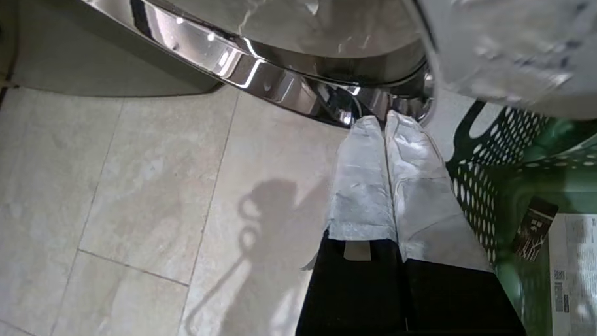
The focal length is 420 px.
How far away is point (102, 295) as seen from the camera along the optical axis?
976 millimetres

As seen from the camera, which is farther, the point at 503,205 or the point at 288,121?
the point at 288,121

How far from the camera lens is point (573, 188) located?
0.574 metres

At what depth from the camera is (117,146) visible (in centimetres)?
105.1

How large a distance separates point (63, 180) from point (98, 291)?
1.009 ft

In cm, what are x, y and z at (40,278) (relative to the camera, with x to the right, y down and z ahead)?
(-60.3, 25.9, 108.0)

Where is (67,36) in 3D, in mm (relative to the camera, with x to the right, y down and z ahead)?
(-376, -216, 720)

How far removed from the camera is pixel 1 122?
129.5cm

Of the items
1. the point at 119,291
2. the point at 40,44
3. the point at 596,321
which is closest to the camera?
the point at 596,321

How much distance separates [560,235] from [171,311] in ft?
2.362

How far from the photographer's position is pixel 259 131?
86.7 cm

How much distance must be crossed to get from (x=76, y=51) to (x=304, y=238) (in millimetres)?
525

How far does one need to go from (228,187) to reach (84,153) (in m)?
0.451

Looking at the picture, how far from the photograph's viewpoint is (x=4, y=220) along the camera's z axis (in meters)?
1.193

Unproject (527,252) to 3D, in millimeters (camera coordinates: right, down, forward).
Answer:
(337, 125, 593)

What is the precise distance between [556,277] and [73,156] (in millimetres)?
1093

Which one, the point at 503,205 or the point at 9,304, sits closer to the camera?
the point at 503,205

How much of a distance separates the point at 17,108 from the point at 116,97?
0.385 meters

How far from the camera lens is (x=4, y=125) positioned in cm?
128.5

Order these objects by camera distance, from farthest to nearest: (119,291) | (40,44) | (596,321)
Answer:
(119,291), (40,44), (596,321)

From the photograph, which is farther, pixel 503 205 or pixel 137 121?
pixel 137 121

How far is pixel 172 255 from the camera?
907 mm

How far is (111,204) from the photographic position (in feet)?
3.349
